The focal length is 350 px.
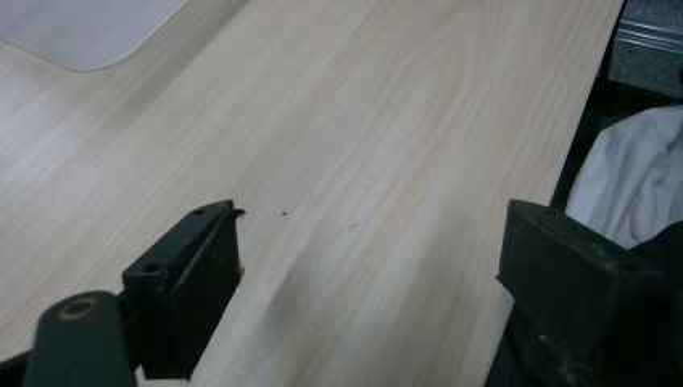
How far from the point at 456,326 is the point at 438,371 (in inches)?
0.58

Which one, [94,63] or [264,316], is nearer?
[264,316]

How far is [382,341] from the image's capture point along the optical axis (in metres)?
0.112

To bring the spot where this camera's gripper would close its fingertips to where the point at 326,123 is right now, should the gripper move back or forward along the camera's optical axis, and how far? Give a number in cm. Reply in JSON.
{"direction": "forward", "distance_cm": 3.9}

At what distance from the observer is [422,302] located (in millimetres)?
116

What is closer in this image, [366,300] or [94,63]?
[366,300]

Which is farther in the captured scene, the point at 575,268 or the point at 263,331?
the point at 263,331

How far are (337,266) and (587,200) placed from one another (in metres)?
0.166

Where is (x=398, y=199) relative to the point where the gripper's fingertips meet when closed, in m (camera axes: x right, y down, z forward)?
(0.012, -0.005, 0.020)

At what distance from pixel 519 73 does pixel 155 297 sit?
16.1 centimetres

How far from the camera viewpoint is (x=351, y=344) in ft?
0.370

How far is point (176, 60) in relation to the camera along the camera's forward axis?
181 mm

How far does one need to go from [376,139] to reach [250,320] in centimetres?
8.5

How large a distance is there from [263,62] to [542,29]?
0.134 meters

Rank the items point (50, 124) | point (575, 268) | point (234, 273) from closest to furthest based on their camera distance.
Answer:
point (575, 268) < point (234, 273) < point (50, 124)

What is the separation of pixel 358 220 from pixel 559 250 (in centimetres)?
7.1

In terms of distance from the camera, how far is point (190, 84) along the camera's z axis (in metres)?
0.172

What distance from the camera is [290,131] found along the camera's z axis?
15.3cm

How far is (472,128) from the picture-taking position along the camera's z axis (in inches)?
5.66

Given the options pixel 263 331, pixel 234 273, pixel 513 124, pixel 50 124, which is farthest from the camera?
pixel 50 124

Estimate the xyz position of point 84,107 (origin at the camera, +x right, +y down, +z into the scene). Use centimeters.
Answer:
(-12.8, -4.3, 17.3)

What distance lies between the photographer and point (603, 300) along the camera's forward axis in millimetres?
62

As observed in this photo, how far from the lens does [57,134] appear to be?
16.6 cm

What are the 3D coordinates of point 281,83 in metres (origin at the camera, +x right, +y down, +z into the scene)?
(-0.029, -0.053, 0.166)

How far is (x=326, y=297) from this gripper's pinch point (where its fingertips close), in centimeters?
3.2

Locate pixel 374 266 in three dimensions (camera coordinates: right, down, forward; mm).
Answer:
(12, 26, 123)

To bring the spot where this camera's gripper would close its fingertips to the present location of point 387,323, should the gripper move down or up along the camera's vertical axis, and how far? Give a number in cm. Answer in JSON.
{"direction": "down", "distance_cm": 3.5}
